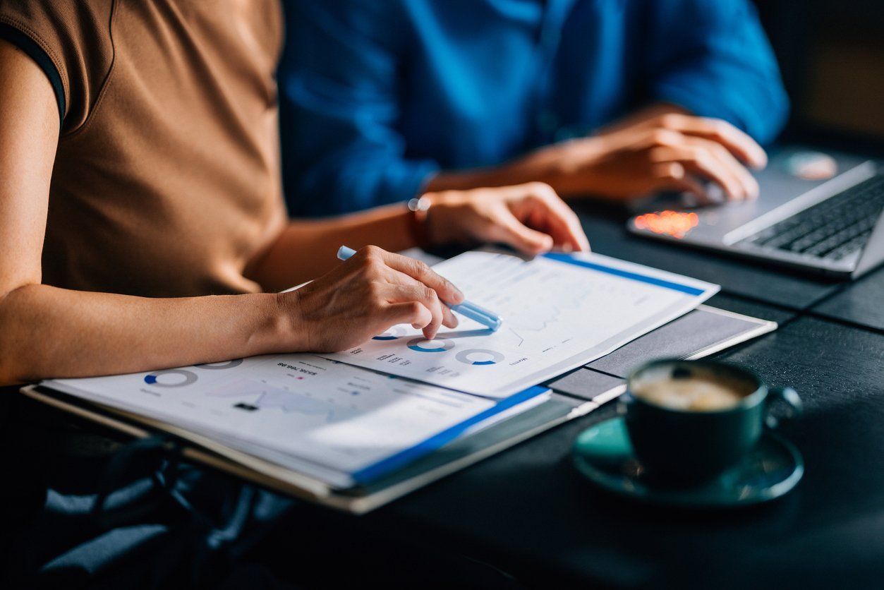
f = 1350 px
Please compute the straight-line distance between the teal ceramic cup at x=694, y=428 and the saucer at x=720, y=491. 5.1 cm
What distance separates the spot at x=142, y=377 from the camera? 93.6 cm
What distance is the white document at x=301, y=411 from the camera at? 88.8 cm
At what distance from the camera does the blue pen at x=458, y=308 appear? 104.2 cm
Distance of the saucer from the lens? 80.2 cm
